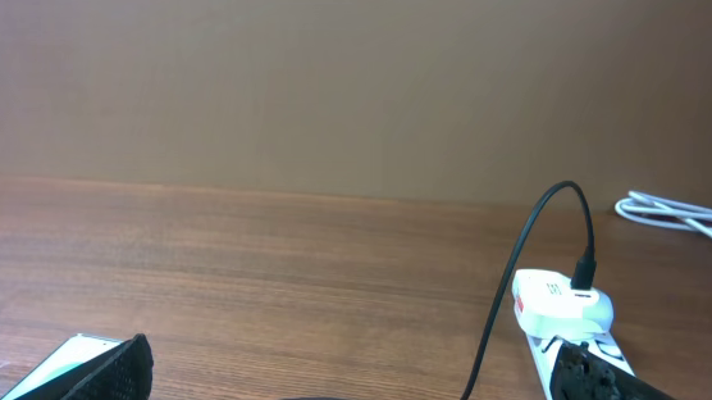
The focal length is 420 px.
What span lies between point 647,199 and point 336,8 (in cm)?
50.7

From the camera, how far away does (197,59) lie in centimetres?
58.9

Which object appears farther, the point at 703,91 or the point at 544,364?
the point at 703,91

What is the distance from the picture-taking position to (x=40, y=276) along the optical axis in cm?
43.7

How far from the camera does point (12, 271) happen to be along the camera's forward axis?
44.6 centimetres

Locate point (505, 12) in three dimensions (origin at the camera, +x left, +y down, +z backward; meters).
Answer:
(-0.188, -0.237, -0.529)

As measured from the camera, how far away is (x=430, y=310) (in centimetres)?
40.1

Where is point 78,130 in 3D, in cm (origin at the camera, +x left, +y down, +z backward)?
(44.0, -11.1, -65.3)

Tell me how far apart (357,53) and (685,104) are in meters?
0.44

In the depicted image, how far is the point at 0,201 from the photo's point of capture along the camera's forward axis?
0.61m

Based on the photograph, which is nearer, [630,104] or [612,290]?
[612,290]

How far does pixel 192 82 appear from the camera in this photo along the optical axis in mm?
604

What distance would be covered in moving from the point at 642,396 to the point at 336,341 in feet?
1.03

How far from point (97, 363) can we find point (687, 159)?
0.73 meters

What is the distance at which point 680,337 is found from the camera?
0.37 meters

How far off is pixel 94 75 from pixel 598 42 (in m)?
0.70

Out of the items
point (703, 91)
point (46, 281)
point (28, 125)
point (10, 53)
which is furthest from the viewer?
point (28, 125)

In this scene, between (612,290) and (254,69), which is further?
(254,69)

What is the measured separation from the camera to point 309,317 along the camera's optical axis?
15.29 inches

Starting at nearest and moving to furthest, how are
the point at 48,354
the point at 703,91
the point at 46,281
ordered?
the point at 48,354, the point at 46,281, the point at 703,91

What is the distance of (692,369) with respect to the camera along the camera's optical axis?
0.34 metres

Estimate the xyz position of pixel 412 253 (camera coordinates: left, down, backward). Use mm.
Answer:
(-68, 64, -498)

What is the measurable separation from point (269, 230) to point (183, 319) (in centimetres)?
18.5
